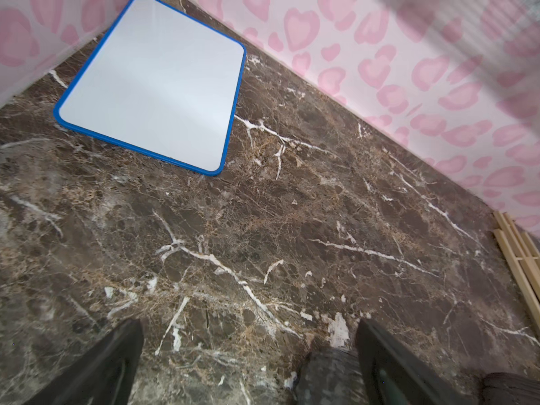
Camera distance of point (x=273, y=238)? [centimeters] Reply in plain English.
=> Maybe 31.8 cm.
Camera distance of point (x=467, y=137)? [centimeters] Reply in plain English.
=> Maybe 57.0 cm.
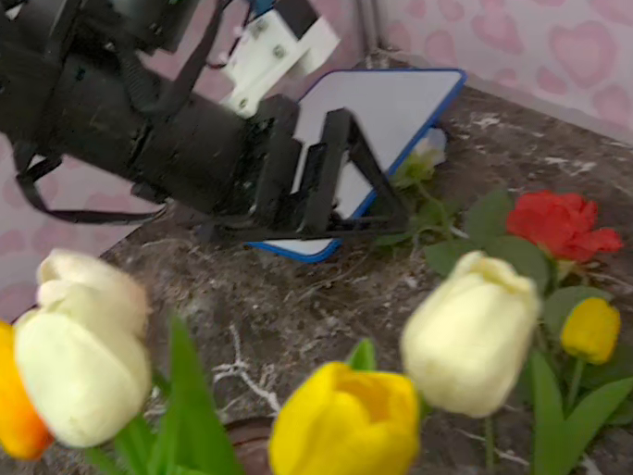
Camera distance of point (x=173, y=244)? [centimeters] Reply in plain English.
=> Maybe 68.1 cm.
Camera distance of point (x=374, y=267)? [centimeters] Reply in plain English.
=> Maybe 61.2 cm.
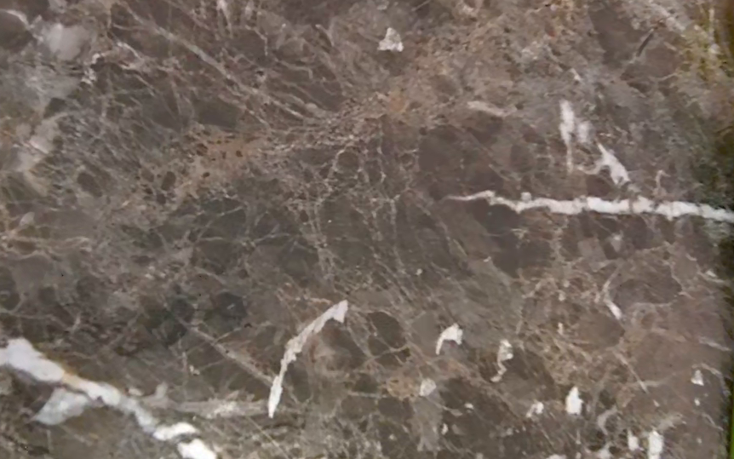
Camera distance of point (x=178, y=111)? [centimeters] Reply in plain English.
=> Maybe 17.1 cm.
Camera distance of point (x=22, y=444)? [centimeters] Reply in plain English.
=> Maybe 14.0 cm.
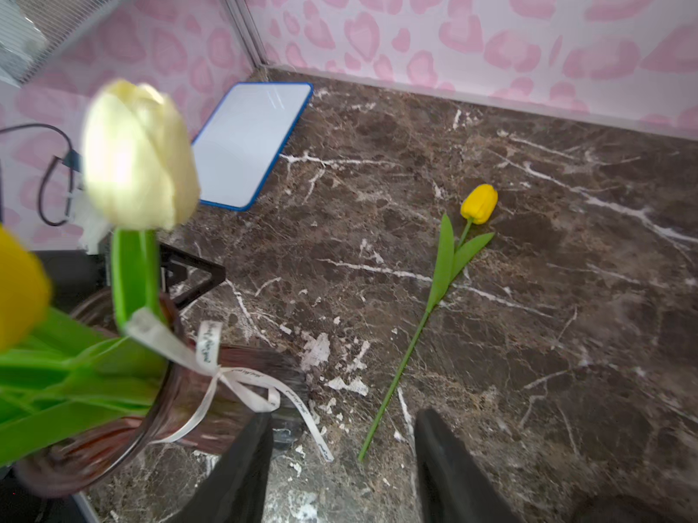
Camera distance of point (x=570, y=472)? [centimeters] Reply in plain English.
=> Maybe 26.0 cm.
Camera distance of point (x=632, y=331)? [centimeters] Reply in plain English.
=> Maybe 29.8 cm.
